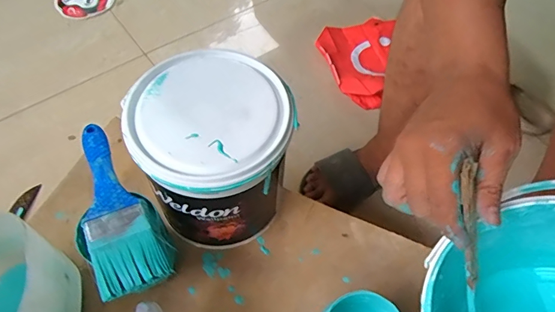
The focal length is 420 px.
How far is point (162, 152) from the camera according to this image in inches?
15.99

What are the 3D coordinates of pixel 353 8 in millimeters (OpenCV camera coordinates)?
(214, -414, 1163)

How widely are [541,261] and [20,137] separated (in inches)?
35.43

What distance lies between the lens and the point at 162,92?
447 mm

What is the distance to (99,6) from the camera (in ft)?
3.458

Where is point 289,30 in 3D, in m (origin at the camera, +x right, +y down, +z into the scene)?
(0.030, -0.322, 1.071)

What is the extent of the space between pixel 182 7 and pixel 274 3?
286 mm

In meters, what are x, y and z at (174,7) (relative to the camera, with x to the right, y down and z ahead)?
(-0.289, -0.417, 1.166)

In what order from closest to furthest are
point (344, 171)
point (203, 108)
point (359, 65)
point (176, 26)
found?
point (203, 108), point (344, 171), point (359, 65), point (176, 26)

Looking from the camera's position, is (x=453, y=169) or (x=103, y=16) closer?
(x=453, y=169)

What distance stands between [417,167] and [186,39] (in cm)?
87.1

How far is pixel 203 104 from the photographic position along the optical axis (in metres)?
0.444

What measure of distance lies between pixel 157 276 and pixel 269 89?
0.738 ft

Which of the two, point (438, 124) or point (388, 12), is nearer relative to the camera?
point (438, 124)

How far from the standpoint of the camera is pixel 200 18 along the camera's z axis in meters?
1.235

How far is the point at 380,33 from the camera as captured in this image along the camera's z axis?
102.9 cm

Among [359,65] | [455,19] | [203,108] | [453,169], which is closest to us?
[453,169]

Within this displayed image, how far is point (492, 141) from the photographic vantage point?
28.5 centimetres

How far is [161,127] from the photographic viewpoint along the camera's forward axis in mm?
422

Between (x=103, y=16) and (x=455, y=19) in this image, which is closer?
(x=455, y=19)

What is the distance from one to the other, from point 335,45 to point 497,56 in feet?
2.371

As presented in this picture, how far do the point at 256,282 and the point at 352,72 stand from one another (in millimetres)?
611

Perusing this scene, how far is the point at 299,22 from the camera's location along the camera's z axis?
3.580ft
